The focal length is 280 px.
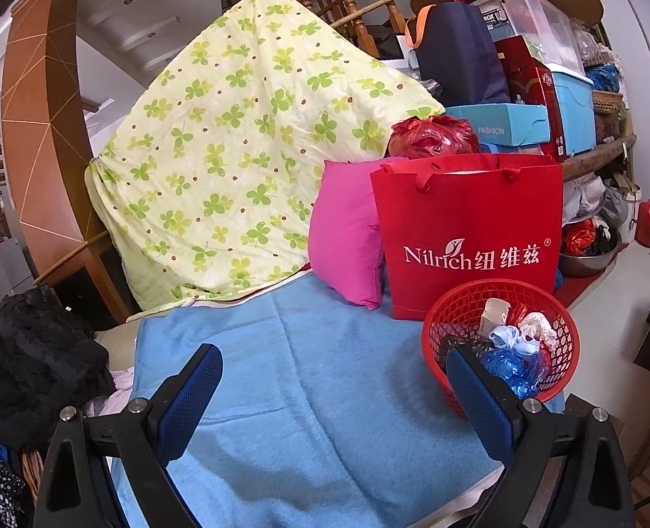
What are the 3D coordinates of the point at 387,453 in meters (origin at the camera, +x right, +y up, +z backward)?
(0.091, -0.280, -0.337)

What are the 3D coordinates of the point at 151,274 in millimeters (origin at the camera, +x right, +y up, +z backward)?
(-797, -48, -1105)

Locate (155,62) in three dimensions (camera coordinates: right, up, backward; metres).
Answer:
(-2.388, 2.813, -2.589)

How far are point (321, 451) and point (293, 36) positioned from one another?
4.341ft

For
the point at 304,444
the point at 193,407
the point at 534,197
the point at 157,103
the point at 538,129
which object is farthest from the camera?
the point at 157,103

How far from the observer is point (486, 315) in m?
0.384

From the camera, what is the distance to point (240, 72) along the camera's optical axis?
979mm

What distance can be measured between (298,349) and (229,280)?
53.7 cm

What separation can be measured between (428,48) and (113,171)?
4.356 ft

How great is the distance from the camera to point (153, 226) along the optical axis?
102.9 centimetres

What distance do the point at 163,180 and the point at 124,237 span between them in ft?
1.012

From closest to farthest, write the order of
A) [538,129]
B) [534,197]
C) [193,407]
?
[193,407]
[534,197]
[538,129]

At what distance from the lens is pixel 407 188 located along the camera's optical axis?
0.420 meters

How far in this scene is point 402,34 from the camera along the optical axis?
1.108m

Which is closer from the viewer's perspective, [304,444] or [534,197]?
[534,197]

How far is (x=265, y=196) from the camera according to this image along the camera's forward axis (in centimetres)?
114.2

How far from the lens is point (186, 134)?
3.294 ft

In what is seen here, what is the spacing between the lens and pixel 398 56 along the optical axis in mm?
1182

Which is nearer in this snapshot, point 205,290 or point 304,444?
point 304,444

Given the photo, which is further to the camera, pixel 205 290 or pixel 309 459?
pixel 205 290

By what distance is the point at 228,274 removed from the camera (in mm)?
1042

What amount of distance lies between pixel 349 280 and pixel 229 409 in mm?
417

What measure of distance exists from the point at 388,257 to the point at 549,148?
64.7 centimetres
